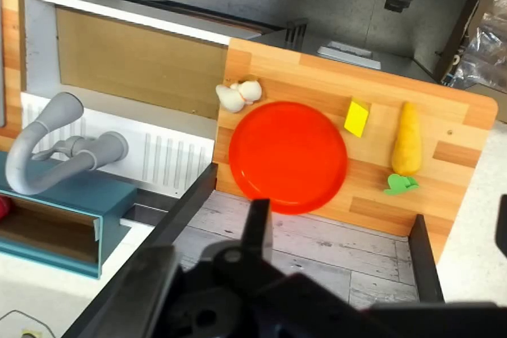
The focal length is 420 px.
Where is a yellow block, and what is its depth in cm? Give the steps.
Position in the image: (356, 118)
Endpoints: (351, 133), (361, 102)
Apparent size = √((361 - 351)² + (133 - 102)²) = 33 px
Real size ≈ 4.5 cm
Distance from the camera = focal length × real size / apparent size = 420 × 4.5 / 33 = 57.3 cm
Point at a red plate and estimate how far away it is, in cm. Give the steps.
Position in the image: (288, 157)
Endpoints: (235, 128), (341, 185)
Apparent size = √((341 - 235)² + (185 - 128)²) = 120 px
Real size ≈ 18.9 cm
Distance from the camera = focal length × real size / apparent size = 420 × 18.9 / 120 = 66.1 cm
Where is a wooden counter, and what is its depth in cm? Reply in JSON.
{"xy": [372, 199], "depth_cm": 66.1}
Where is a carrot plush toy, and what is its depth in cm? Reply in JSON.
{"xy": [407, 141], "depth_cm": 59.6}
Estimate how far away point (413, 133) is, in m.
0.596
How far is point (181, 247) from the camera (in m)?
0.554
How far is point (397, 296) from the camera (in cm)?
54.8
